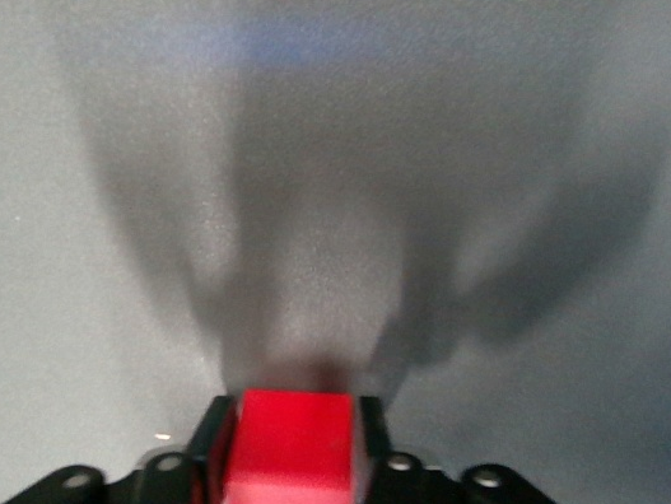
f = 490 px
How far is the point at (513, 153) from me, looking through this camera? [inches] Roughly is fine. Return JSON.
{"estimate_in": 5}
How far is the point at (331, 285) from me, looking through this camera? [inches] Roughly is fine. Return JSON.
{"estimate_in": 5}
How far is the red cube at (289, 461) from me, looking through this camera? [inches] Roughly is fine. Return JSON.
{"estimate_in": 5}
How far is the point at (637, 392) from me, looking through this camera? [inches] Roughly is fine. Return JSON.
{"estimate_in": 6}
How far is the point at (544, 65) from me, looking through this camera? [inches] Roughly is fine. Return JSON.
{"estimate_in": 4}
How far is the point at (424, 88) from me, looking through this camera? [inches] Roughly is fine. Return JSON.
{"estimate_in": 4}
